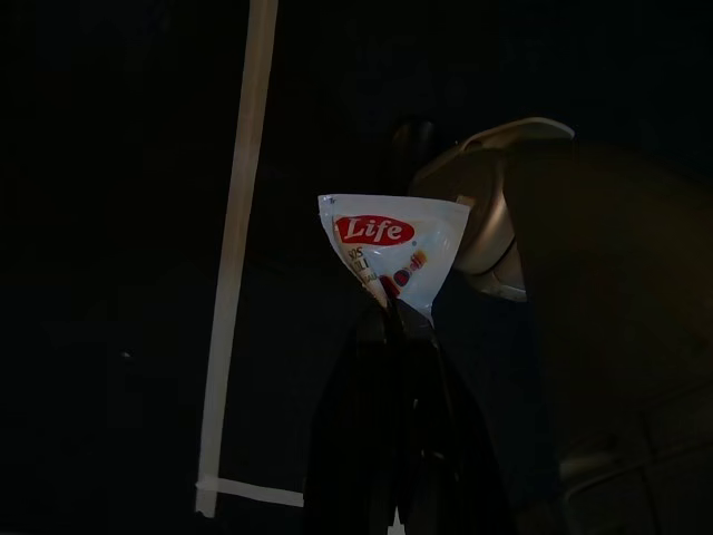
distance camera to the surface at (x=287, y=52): 58.9 centimeters
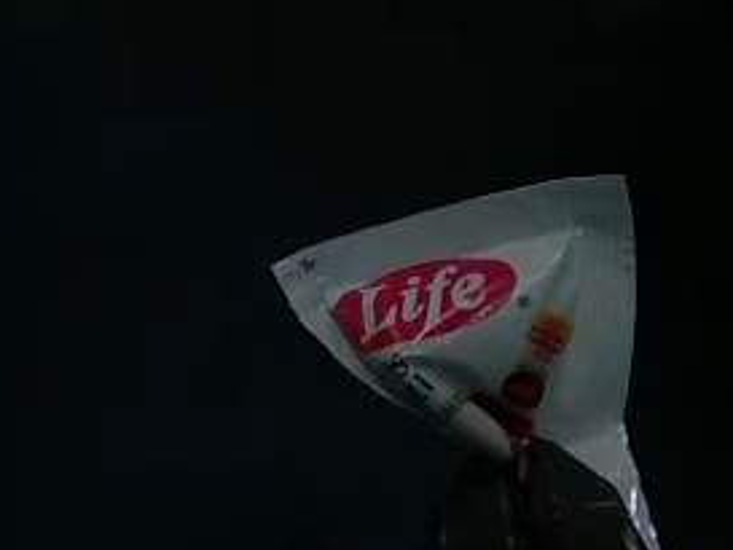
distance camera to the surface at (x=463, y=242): 11.7 centimeters
